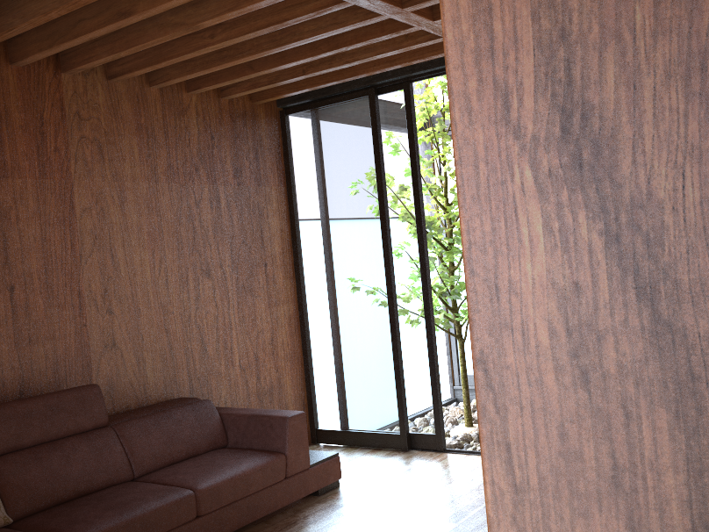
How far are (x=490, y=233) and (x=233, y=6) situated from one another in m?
3.15

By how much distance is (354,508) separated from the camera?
3.84 metres

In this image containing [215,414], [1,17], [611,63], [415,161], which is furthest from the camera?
[415,161]

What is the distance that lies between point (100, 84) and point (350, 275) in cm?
190

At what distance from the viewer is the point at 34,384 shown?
3645mm

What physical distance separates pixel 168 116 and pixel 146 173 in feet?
1.29

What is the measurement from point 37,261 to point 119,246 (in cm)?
49

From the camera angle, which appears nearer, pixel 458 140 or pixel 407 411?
pixel 458 140

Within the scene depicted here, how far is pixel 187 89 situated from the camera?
4.58 m

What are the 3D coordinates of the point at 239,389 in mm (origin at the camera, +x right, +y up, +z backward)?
(-703, -757, -4760)

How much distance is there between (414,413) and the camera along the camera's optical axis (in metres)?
4.87

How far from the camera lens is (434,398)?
476 centimetres

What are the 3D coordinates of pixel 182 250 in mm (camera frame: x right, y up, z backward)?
(-986, 88, -4466)

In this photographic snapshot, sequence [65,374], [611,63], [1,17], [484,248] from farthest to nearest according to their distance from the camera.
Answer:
[65,374]
[1,17]
[484,248]
[611,63]

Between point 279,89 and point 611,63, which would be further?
point 279,89

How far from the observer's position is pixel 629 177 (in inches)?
10.5

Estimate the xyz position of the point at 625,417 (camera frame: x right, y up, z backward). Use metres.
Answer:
(0.09, -0.05, -0.27)

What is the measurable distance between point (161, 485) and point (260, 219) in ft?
6.74

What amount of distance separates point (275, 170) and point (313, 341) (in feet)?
3.83

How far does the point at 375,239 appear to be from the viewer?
16.1 feet

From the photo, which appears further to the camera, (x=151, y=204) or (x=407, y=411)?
(x=407, y=411)

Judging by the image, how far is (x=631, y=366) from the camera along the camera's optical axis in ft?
0.88

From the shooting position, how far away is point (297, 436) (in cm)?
395
